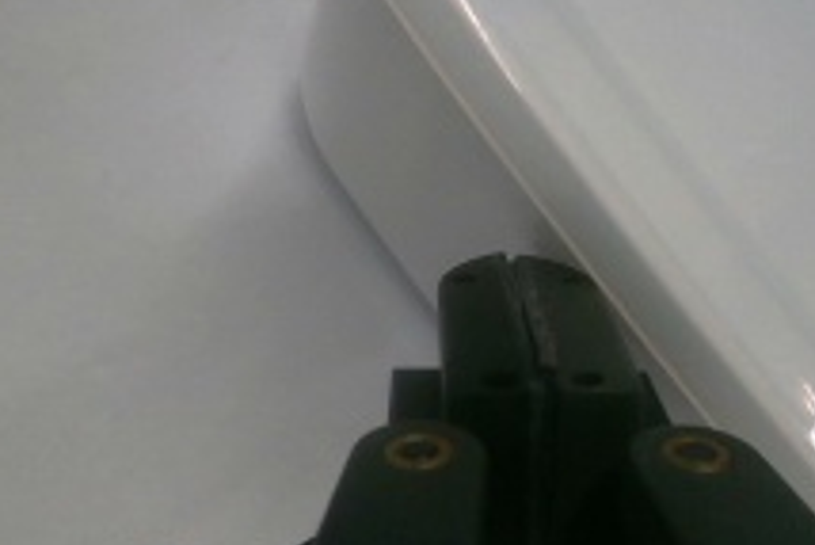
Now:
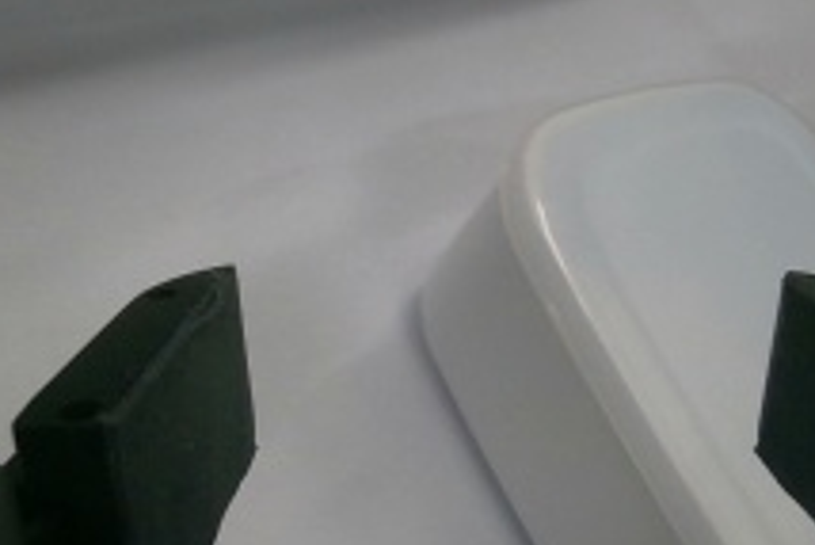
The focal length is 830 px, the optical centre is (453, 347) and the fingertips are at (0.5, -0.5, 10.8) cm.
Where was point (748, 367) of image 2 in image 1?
[810, 124]
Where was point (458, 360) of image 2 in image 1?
[365, 174]
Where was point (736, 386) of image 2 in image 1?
[799, 154]
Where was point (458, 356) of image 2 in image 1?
[360, 167]
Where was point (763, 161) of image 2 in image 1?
out of view
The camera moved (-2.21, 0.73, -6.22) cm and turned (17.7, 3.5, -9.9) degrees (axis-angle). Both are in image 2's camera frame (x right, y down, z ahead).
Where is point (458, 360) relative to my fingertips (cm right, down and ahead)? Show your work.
Same point in image 1: (365, 174)
Lens distortion: small
With the camera's turn undone = (365, 174) rotated by (-17.7, -3.5, 9.9) degrees = (324, 415)
Parallax in x = 324 − 458 = -134 px
Pixels from centre = 324 − 453 = -129 px
Depth = (focal length × move right − pixels from centre × move ahead) / parallax = (830 × (-2.21) − (-129) × (-6.22)) / (-134) = (-1834.3 − 802.38) / (-134) = -2636.68 / (-134) = 19.7 cm
Right of the camera = (x − centre x) × depth / focal length = (458 − 453) × 19.7 / 830 = 0.1 cm
Down from the camera = (y − centre y) × depth / focal length = (360 − 347) × 19.7 / 830 = 0.3 cm
Offset = (right, down, depth) − fingertips = (0.1, 0.3, 19.7) − (0.5, -0.5, 10.8) = (-0.4, 0.8, 8.9) cm
Between the fingers? no
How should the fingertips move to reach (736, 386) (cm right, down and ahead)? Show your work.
Same point in image 1: (799, 154)
Lens distortion: small
With the camera's turn undone = (799, 154) rotated by (-17.7, -3.5, 9.9) degrees = (742, 470)
Parallax in y = 470 − 386 = 84 px
Pixels from centre = 470 − 347 = 123 px
Depth = (focal length × move down − pixels from centre × move ahead) / parallax = (830 × 0.73 − 123 × (-6.22)) / 84 = (605.9 − (-765.06)) / 84 = 1370.96 / 84 = 16.3 cm
Right of the camera = (x − centre x) × depth / focal length = (736 − 453) × 16.3 / 830 = 5.6 cm
Down from the camera = (y − centre y) × depth / focal length = (386 − 347) × 16.3 / 830 = 0.8 cm
Offset = (right, down, depth) − fingertips = (5.6, 0.8, 16.3) − (0.5, -0.5, 10.8) = (5.1, 1.3, 5.5) cm
Between the fingers? no
